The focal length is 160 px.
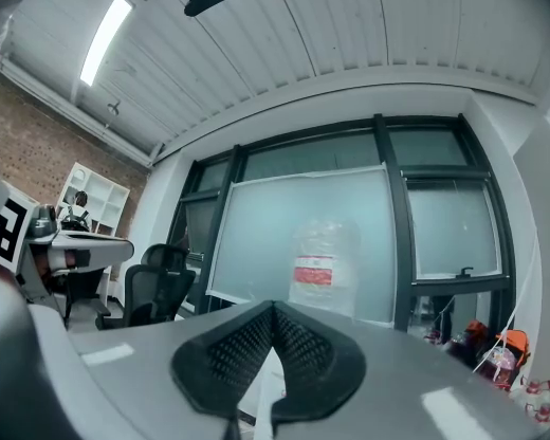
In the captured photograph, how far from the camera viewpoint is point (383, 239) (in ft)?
3.30

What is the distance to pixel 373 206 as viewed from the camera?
1106 mm

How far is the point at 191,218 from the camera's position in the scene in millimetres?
2006

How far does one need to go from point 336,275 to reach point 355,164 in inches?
49.33

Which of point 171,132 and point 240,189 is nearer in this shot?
point 240,189

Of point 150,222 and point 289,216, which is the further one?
point 150,222

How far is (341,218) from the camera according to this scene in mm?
1188

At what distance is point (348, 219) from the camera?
45.73 inches

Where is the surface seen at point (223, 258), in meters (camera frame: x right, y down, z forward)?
(-0.517, 0.388, 1.534)

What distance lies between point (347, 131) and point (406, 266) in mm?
1381

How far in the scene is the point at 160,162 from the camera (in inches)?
96.68

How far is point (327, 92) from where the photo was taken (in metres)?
1.22

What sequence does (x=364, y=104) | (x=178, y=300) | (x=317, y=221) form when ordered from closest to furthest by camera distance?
1. (x=317, y=221)
2. (x=178, y=300)
3. (x=364, y=104)

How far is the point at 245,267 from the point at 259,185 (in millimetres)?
835

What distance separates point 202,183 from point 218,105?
1.13 m

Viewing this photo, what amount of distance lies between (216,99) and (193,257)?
1.86 metres

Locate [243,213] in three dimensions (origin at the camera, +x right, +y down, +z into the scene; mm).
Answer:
(-320, -71, 1613)

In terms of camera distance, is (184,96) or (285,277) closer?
(285,277)

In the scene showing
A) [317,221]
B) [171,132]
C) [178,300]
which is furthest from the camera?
[171,132]

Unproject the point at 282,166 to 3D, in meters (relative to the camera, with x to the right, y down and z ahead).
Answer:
(0.089, -0.597, 1.730)

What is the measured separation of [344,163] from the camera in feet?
4.68

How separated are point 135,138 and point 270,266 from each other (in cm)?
315.6

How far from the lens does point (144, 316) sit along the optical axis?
0.69m
